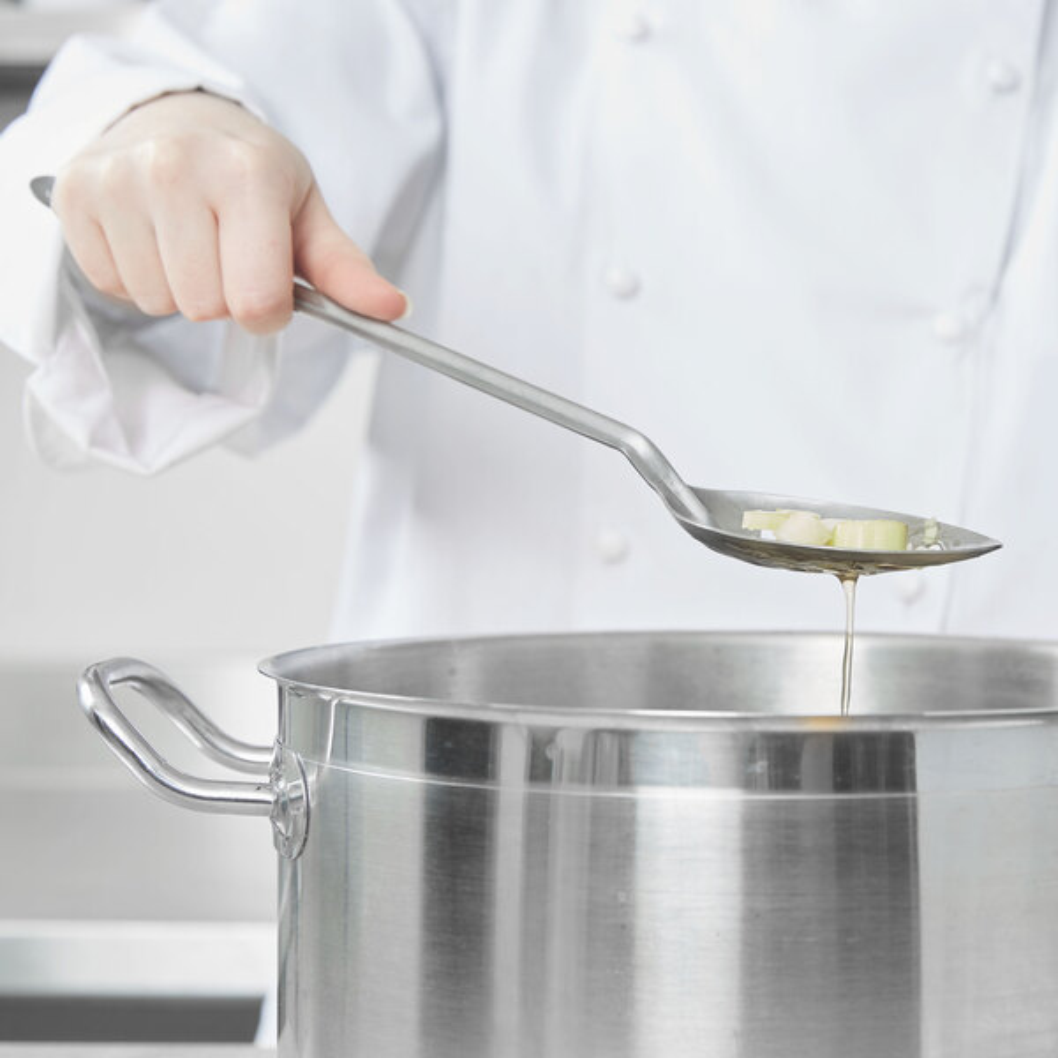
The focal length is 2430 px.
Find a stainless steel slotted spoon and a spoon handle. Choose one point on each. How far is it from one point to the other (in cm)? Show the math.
Stainless steel slotted spoon: pixel (651, 466), depth ≈ 82.0 cm
Spoon handle: pixel (496, 388), depth ≈ 79.3 cm
Difference in the image plane ≈ 5.7 cm
Depth difference = 82.0 - 79.3 = 2.7 cm
Straight-line distance = sqrt(difference in the image plane^2 + depth difference^2) = sqrt(5.7^2 + 2.7^2) = 6.3 cm
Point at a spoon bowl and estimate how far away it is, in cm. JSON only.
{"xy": [820, 556], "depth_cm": 79.5}
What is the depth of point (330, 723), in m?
0.656
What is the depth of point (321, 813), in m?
0.665
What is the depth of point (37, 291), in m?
0.949
